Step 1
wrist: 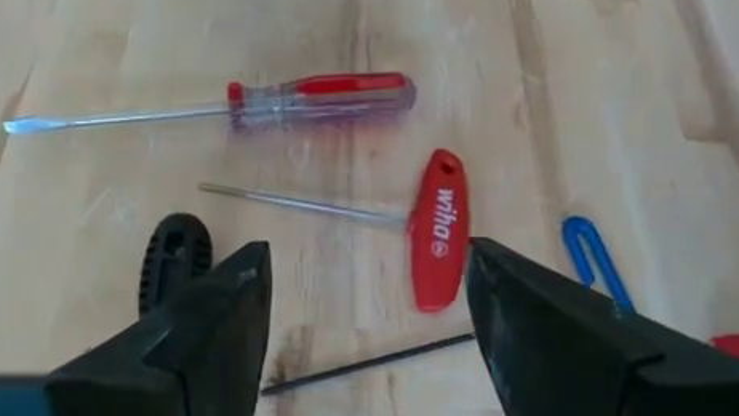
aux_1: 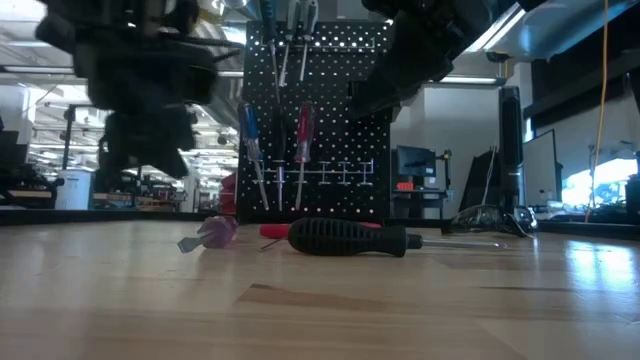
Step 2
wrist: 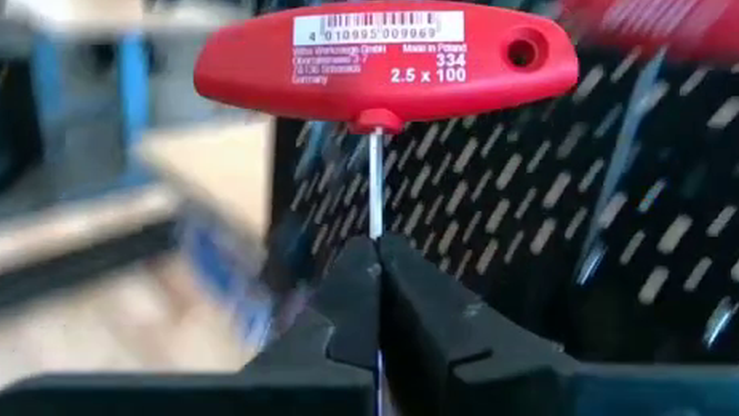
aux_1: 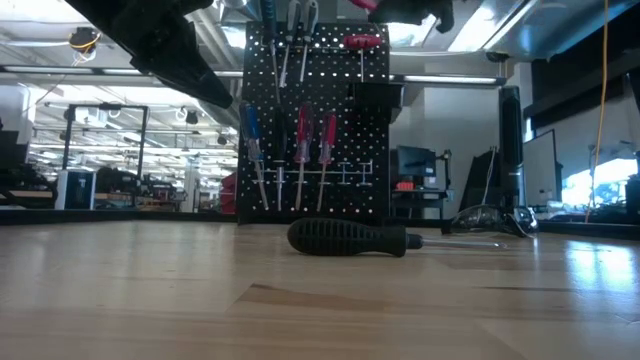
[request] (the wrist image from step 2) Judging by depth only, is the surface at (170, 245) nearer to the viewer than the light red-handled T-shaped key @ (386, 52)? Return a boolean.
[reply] False
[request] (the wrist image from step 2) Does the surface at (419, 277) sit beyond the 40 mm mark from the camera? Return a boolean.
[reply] True
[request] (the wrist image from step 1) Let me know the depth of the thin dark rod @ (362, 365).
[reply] 222 mm
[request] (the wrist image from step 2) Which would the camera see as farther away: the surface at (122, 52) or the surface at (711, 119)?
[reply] The surface at (122, 52)
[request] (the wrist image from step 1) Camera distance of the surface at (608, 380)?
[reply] 67 mm
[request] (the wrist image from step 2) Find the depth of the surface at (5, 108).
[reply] 2077 mm
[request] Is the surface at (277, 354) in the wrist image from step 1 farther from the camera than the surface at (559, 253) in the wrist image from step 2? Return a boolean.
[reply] False
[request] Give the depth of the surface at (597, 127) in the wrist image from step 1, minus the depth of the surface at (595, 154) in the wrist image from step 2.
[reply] 53 mm
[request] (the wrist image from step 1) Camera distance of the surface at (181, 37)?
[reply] 269 mm
